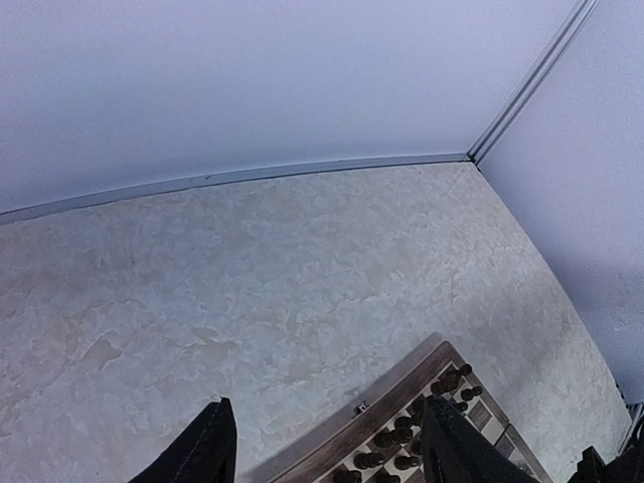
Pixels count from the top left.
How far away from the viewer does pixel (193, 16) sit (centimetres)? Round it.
~30 centimetres
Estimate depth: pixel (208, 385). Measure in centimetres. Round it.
~32 centimetres
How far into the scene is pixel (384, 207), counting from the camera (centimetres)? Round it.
~56 centimetres
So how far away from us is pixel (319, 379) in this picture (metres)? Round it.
~0.36 metres
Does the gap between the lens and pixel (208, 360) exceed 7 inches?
yes
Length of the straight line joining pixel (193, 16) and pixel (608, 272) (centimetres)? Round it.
~85 centimetres
